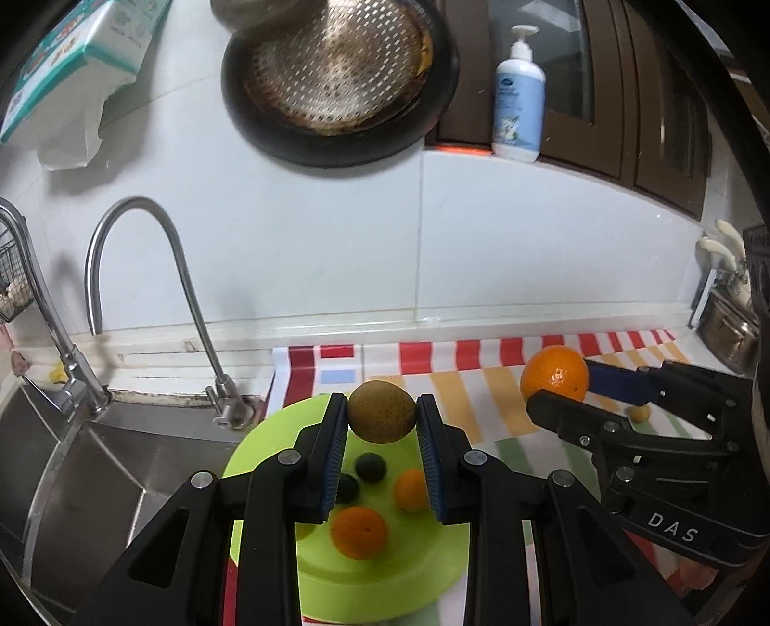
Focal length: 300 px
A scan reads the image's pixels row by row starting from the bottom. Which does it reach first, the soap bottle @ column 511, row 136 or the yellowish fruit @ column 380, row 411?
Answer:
The yellowish fruit.
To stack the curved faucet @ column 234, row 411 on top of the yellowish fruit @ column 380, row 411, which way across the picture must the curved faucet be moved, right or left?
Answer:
Right.
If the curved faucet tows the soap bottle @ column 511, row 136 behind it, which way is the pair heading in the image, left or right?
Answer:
Left.
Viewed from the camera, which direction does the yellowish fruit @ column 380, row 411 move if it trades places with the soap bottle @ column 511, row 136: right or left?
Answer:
Right.
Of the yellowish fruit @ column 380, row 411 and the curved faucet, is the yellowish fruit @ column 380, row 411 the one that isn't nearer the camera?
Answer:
No.
